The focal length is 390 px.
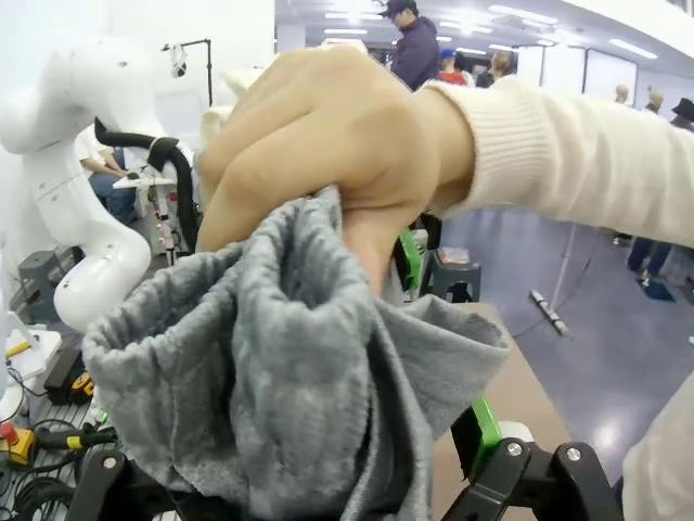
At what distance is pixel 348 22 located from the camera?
5.719 metres

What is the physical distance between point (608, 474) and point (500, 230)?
265.0 cm

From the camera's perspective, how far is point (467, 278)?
211.5 centimetres

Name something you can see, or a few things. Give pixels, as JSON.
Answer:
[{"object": "grey cloth", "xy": [272, 380]}]

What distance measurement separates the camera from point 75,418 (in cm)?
72.3

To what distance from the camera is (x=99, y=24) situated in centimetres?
264.8

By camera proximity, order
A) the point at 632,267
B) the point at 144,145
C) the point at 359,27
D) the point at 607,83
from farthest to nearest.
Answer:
the point at 359,27 > the point at 607,83 > the point at 632,267 > the point at 144,145

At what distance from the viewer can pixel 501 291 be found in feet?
8.547

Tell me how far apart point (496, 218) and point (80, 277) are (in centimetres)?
385.8

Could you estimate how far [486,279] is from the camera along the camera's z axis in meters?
2.744

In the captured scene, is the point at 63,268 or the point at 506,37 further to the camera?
the point at 506,37

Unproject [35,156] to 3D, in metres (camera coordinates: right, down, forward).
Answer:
(-0.493, -0.183, 0.464)

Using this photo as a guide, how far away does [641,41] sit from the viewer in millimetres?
3308

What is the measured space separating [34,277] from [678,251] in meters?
5.789

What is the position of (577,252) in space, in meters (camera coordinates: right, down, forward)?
(2.082, -0.181, 3.142)

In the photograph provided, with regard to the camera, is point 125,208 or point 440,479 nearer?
point 440,479

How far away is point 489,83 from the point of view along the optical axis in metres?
3.727

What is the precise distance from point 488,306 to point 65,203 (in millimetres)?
931
